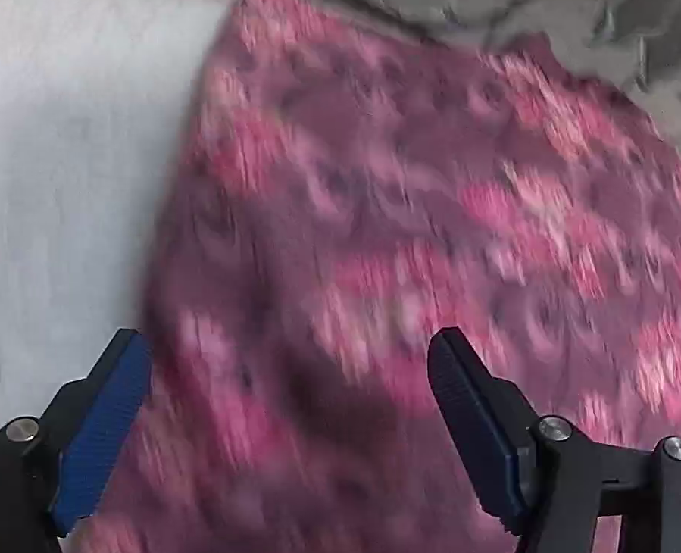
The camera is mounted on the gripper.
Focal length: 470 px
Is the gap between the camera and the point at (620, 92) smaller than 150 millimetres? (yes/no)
No.
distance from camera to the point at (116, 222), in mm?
Approximately 153 millimetres.
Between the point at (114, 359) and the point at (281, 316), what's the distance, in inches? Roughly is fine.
Approximately 2 inches.
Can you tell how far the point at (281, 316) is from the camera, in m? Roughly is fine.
Approximately 0.14 metres.
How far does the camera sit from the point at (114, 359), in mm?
Approximately 96 millimetres.
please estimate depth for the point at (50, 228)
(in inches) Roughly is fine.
Approximately 6 inches.
